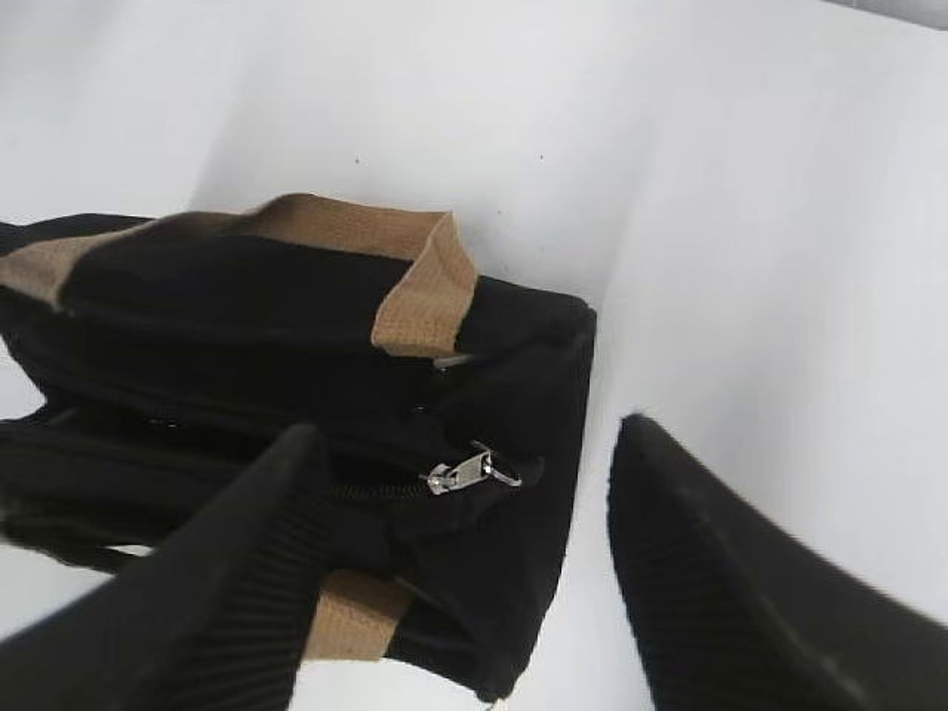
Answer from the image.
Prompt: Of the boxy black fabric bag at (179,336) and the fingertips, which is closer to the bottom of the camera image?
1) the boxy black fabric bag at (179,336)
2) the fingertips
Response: 2

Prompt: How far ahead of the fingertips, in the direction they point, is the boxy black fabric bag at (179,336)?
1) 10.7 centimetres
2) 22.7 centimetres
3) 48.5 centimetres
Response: 1

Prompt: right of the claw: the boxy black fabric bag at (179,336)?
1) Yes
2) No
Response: 2

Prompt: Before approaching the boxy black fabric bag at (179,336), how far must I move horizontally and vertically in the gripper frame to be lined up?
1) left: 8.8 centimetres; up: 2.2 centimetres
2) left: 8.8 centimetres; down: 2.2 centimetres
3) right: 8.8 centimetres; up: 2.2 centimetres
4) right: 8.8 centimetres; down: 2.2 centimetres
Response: 2

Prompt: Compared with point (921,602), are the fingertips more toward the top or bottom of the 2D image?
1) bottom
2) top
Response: 2

